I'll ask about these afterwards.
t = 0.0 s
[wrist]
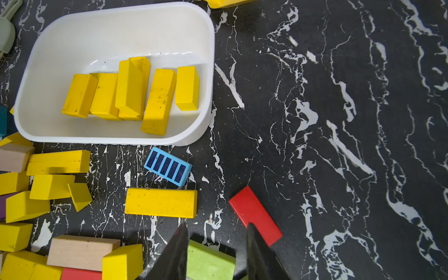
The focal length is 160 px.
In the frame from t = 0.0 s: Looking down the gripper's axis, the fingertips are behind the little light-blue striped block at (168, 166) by 105 mm.
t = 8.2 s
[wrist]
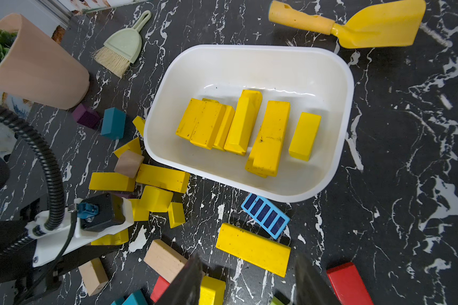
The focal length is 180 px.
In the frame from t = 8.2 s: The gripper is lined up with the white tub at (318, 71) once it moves 83 mm right and 82 mm up.
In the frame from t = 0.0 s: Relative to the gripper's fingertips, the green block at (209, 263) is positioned 9 mm left, 101 mm down and 37 mm forward.
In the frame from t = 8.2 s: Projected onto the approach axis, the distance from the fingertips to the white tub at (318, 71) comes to 176 mm.
